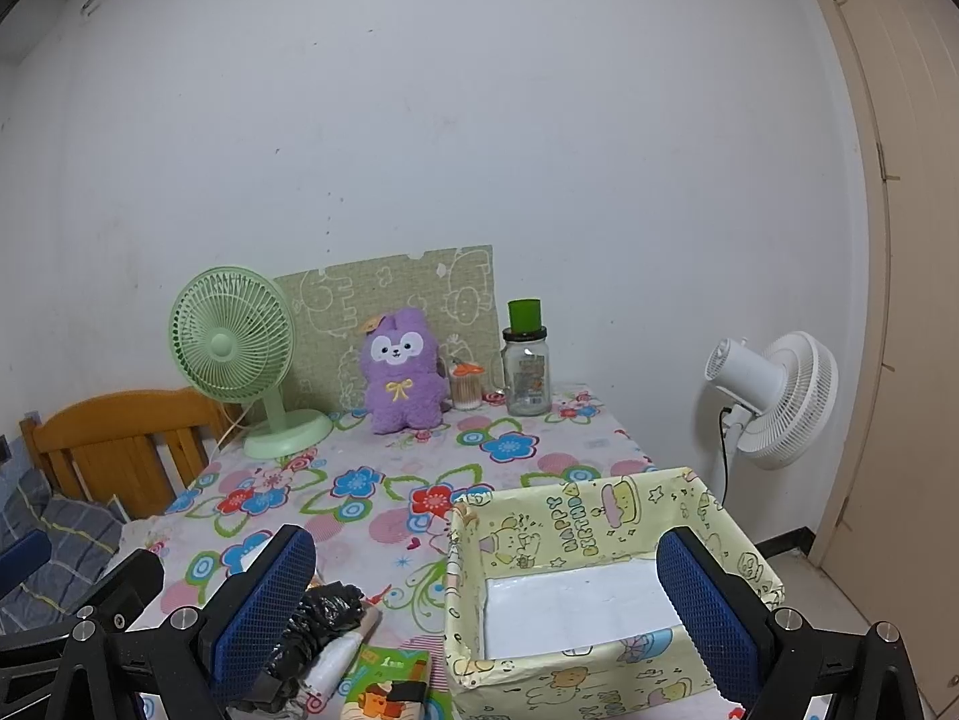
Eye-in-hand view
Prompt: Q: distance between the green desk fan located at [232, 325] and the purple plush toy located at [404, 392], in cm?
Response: Approx. 29.4 centimeters

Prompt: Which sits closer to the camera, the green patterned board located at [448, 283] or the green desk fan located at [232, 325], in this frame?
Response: The green desk fan

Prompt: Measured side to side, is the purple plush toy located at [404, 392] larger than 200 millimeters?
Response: No

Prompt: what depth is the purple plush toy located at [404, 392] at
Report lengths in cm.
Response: Approx. 66.1 centimeters

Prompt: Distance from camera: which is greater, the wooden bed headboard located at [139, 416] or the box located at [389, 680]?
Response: The wooden bed headboard

